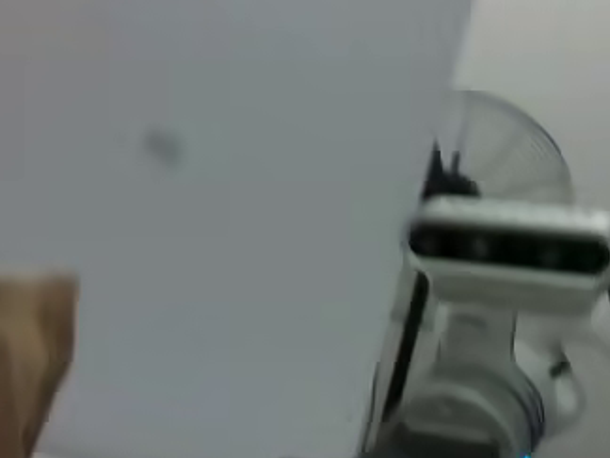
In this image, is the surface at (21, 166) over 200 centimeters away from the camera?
No
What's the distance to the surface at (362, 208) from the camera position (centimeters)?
Approx. 99.4 centimeters
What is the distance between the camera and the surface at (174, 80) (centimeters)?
Approx. 98.5 centimeters
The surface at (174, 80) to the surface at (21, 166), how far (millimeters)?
Approx. 154 millimeters
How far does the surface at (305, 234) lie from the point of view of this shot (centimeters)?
Approx. 99.6 centimeters
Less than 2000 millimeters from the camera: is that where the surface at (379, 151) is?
Yes
